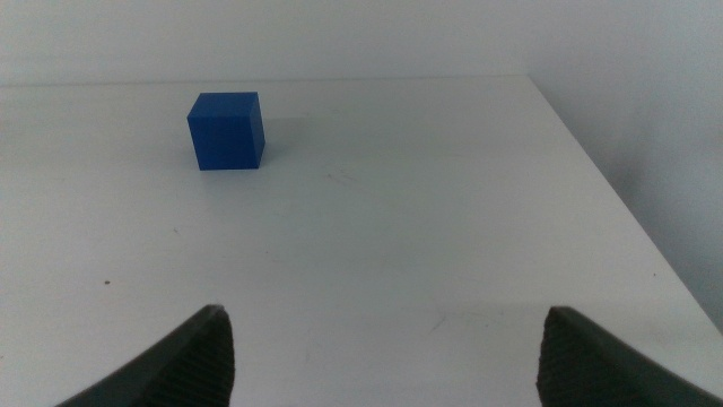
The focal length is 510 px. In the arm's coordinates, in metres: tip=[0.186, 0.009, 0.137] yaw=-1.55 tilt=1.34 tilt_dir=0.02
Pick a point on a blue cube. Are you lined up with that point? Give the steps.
Blue cube: at (227, 131)
Spot straight below the gripper: below the picture
Offset right in the picture ~ -0.121 m
Offset up in the picture ~ 0.312 m
Picture right, in the arm's axes = (cos(yaw), sin(yaw)) = (cos(-1.55), sin(-1.55)) = (0.021, -1.000)
Picture up, in the arm's axes = (-sin(yaw), cos(yaw)) = (1.000, 0.021)
Move = offset right * picture right + offset up * picture up = -0.121 * (0.021, -1.000) + 0.312 * (1.000, 0.021) = (0.309, 0.128) m
Target = tip + move = (0.186, 0.009) + (0.309, 0.128) = (0.495, 0.137) m
Length of the move = sqrt(0.309**2 + 0.128**2) = 0.334 m
Lined up (within 0.02 m)? 0.334 >= 0.02, so no
